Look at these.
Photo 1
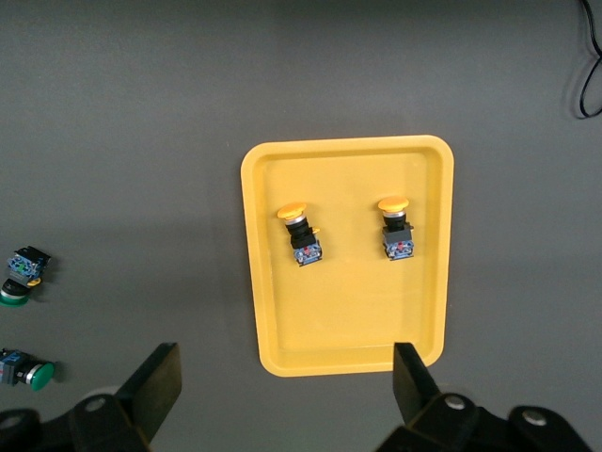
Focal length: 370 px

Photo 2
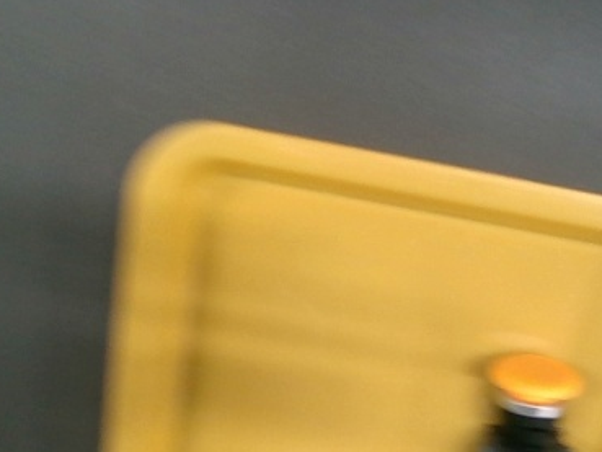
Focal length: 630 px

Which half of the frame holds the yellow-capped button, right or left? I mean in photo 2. Right.
